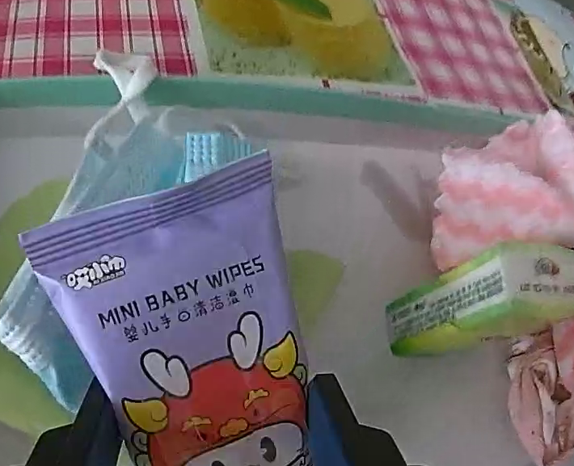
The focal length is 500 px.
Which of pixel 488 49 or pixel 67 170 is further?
pixel 488 49

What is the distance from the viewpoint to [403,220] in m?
0.208

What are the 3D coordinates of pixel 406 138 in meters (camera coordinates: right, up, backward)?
(0.055, 0.043, -0.221)

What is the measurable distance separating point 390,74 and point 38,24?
174mm

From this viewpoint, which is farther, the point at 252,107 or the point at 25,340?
the point at 252,107

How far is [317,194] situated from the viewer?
0.645 feet

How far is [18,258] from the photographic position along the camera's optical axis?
5.22 inches

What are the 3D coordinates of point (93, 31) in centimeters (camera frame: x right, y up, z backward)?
(-8.2, 9.0, -19.3)

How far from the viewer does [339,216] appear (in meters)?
0.196

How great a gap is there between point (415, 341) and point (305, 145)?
0.295 feet

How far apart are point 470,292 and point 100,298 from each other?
105 mm

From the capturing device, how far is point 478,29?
312mm

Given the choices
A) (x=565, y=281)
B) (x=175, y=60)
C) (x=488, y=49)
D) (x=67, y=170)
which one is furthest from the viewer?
(x=488, y=49)

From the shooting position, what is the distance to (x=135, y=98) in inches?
5.91

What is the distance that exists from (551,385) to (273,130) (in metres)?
0.148

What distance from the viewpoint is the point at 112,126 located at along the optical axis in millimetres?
142

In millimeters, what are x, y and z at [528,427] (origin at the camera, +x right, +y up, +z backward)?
(97, -73, -168)

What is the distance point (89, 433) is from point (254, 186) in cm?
6.4

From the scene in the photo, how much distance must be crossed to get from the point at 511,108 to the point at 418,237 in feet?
0.462

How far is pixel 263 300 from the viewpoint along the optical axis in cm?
11.2

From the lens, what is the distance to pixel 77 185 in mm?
126

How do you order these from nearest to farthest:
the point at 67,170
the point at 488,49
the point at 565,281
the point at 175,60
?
the point at 565,281
the point at 67,170
the point at 175,60
the point at 488,49

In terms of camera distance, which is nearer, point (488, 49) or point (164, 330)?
point (164, 330)
